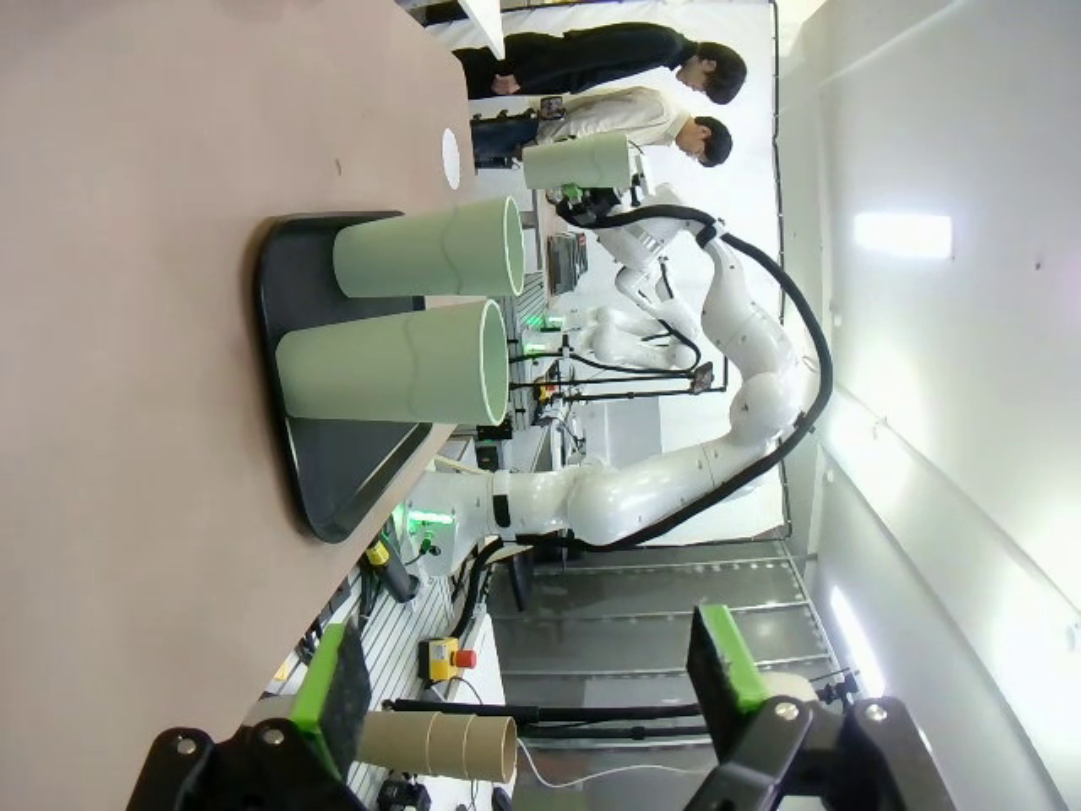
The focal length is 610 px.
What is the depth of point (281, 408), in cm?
40.3
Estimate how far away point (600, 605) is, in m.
4.553
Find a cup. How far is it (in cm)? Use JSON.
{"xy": [433, 364], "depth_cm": 37.8}
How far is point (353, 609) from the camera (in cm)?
81.5
